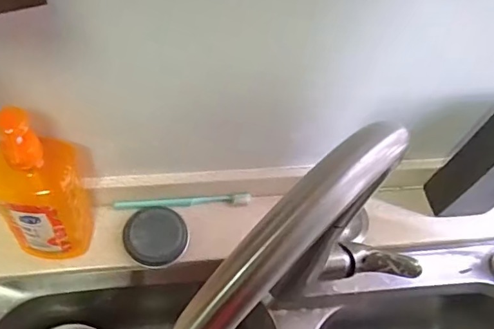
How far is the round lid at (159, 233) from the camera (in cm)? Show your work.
Edges: (122, 237), (189, 237)
Physical size ≈ 8.6 cm
Size in pixels = 189 - 122 = 67 px
Focal length ≈ 490 px
Depth = focal length · physical size / size in pixels = 490 · 8.6 / 67 = 62.9 cm
